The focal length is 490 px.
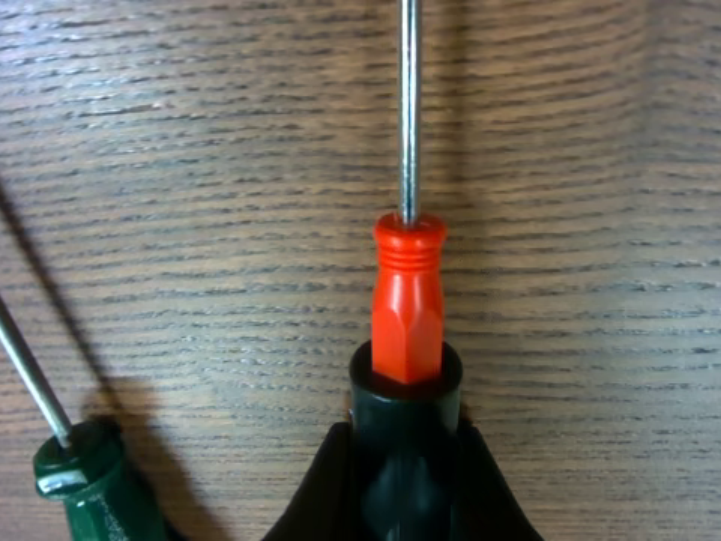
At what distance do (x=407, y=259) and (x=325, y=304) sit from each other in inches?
0.99

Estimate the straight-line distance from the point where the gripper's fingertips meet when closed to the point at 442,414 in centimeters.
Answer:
2.7

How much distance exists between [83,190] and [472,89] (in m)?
0.06

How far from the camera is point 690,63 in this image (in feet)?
0.20

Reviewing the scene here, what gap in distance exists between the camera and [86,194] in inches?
3.30

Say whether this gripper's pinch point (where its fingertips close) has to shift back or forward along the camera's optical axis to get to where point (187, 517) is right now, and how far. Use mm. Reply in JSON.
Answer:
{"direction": "forward", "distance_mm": 25}

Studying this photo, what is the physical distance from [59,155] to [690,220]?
100mm

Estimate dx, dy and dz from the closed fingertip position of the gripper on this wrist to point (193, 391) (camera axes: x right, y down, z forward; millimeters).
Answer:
(-42, -10, 6)

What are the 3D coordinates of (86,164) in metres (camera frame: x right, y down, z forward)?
(-0.043, -0.017, 0.081)

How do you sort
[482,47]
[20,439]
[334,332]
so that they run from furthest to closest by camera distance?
[20,439]
[334,332]
[482,47]

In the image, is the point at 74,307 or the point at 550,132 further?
the point at 74,307

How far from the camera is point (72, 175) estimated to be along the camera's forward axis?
83 mm

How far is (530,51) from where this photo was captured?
64 millimetres

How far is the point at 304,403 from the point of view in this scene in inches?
3.86

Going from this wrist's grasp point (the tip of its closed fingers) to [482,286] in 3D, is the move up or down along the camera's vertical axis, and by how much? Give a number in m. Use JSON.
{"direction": "up", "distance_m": 0.032}

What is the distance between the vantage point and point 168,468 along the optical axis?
112mm

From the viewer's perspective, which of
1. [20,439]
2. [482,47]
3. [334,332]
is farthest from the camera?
[20,439]

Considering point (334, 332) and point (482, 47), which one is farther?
point (334, 332)

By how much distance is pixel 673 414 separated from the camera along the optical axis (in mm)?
87

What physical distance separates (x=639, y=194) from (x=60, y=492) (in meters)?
0.12

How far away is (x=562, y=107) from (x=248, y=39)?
45mm

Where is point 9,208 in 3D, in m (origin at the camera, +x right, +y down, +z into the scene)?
(-0.059, -0.011, 0.087)

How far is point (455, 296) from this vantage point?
3.24 inches

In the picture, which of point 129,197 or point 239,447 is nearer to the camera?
point 129,197

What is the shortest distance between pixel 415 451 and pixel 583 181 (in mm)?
48

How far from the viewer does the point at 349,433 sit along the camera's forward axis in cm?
8.6

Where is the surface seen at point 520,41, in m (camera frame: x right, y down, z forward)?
(0.022, -0.031, 0.063)
